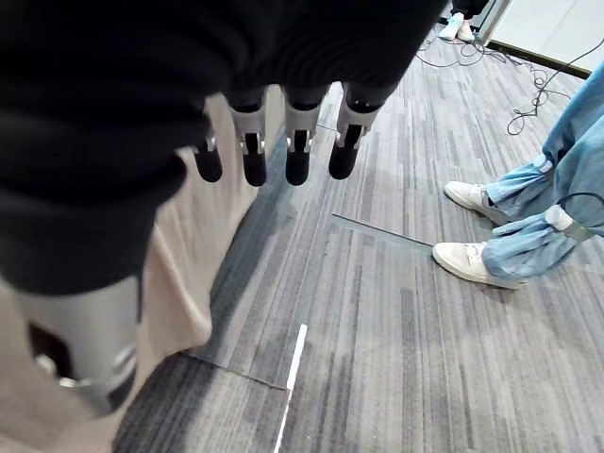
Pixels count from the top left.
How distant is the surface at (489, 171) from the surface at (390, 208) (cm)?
59.8cm
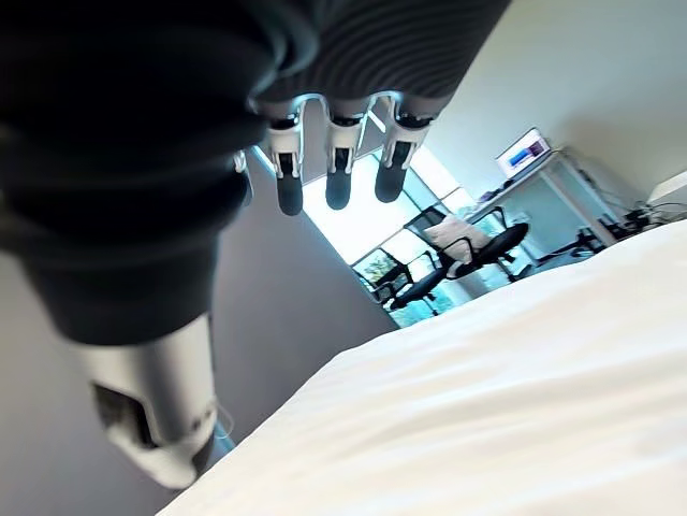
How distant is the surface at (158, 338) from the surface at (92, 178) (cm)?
4.5cm
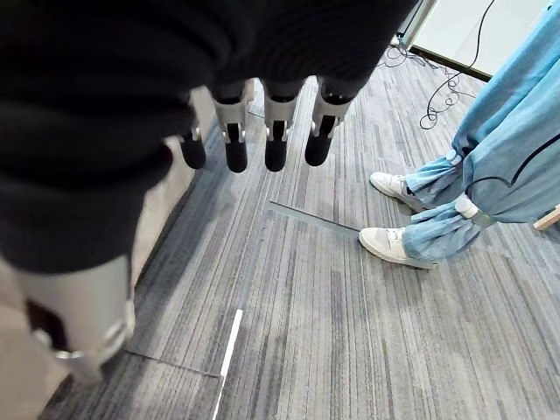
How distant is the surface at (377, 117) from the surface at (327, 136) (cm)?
162.5cm
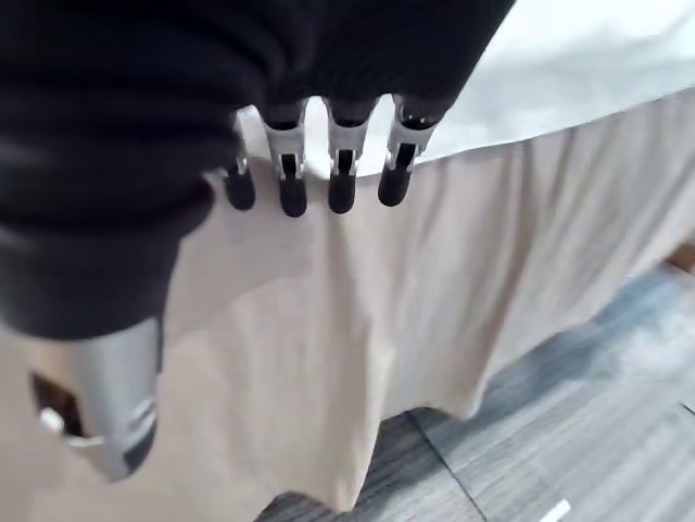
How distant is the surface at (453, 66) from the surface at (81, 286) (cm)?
7.6cm
